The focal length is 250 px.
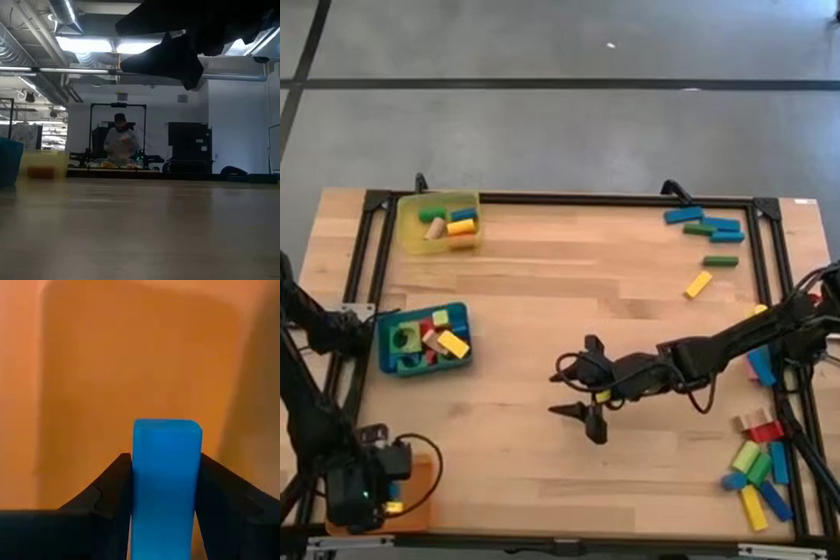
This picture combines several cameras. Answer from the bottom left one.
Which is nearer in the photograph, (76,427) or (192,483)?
(192,483)

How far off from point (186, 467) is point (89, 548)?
0.174 ft

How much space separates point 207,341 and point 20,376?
3.71 inches

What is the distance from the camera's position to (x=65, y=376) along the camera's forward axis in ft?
0.378

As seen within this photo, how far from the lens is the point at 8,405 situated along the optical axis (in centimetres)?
11.0

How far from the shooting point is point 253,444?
0.533 ft

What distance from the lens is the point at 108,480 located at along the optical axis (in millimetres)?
76

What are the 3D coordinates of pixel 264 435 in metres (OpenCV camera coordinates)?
(0.079, 0.010, 0.163)

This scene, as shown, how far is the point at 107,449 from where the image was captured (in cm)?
13.1

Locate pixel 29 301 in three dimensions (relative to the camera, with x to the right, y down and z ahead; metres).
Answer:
(-0.046, -0.050, 0.103)

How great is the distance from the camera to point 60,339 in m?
0.111

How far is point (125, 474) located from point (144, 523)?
0.066ft

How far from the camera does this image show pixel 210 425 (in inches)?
5.82

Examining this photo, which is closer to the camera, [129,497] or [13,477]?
[129,497]

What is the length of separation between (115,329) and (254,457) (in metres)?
0.119

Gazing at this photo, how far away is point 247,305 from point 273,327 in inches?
0.88

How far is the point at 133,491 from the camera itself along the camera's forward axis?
0.086m

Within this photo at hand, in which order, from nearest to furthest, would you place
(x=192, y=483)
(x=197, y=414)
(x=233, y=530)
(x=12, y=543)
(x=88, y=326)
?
(x=12, y=543) → (x=233, y=530) → (x=192, y=483) → (x=88, y=326) → (x=197, y=414)

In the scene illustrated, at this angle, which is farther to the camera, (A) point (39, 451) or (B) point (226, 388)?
(B) point (226, 388)

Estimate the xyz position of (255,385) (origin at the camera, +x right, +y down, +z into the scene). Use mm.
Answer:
(68, -21, 151)

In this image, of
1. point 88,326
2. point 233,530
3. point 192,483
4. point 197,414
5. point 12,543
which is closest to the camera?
point 12,543

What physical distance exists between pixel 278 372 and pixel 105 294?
11.1 cm

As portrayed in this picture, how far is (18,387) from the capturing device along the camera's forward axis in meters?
0.110
